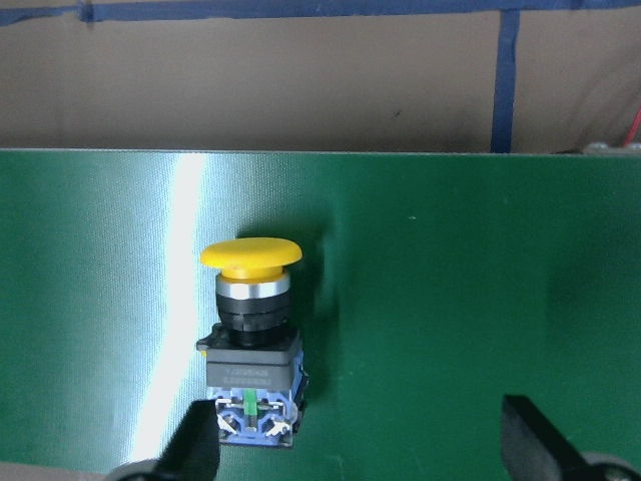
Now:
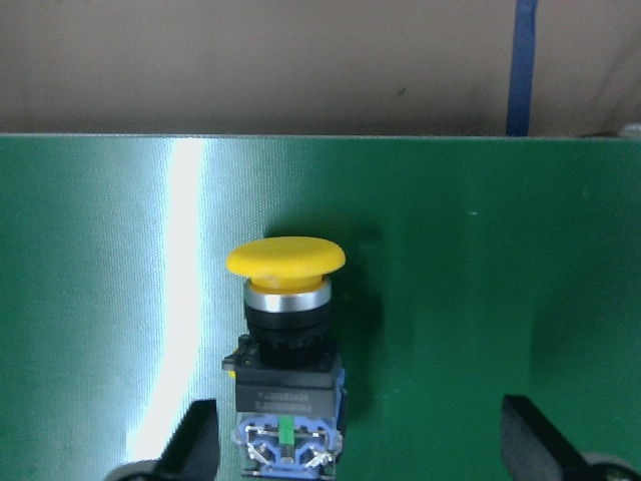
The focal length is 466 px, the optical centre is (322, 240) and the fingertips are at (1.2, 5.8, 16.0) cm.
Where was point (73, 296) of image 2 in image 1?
[73, 290]
